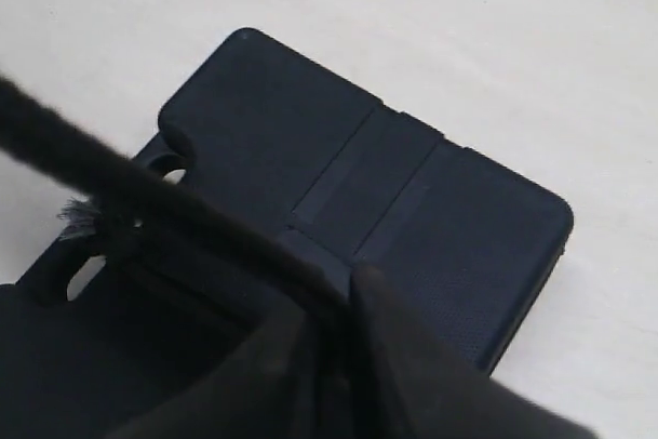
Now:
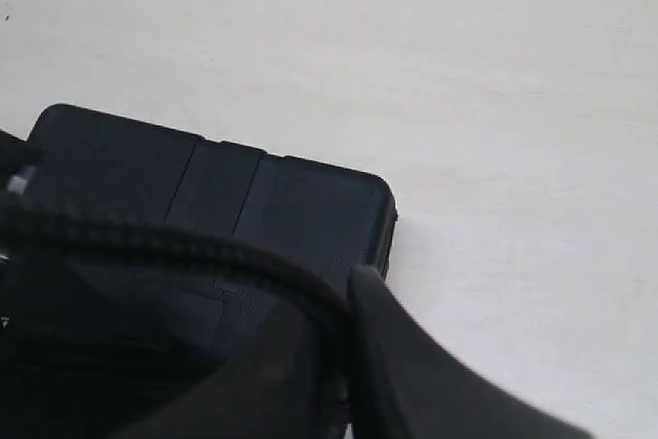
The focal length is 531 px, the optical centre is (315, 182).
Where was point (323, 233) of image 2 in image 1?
[486, 240]
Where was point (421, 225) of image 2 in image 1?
[575, 267]
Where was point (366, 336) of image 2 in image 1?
on the gripper
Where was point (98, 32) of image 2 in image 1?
out of view
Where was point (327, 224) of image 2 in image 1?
[493, 233]
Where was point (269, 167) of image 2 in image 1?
[444, 155]
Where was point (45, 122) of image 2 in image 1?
[233, 44]
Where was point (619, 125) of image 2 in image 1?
out of view
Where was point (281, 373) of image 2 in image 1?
on the gripper
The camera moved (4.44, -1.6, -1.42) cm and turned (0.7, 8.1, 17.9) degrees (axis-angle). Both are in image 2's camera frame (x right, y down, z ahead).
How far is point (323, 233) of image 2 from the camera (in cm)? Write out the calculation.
Match in image 1: (486, 240)
Lens distortion: small
With the camera's turn undone = (486, 240) rotated by (-0.7, -8.1, -17.9) degrees = (418, 202)
Shift in x = 418 − 323 = 95 px
Pixels from centre = 418 − 315 = 103 px
Depth = (focal length × move right − pixels from centre × move ahead) / shift = (531 × 4.44 − 103 × (-1.42)) / 95 = (2357.64 − (-146.26)) / 95 = 2503.9 / 95 = 26.4 cm
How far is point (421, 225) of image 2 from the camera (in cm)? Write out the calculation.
Match in image 1: (575, 267)
Lens distortion: small
With the camera's turn undone = (575, 267) rotated by (-0.7, -8.1, -17.9) degrees = (502, 200)
Shift in x = 502 − 421 = 81 px
Pixels from centre = 502 − 315 = 187 px
Depth = (focal length × move right − pixels from centre × move ahead) / shift = (531 × 4.44 − 187 × (-1.42)) / 81 = (2357.64 − (-265.54)) / 81 = 2623.18 / 81 = 32.4 cm
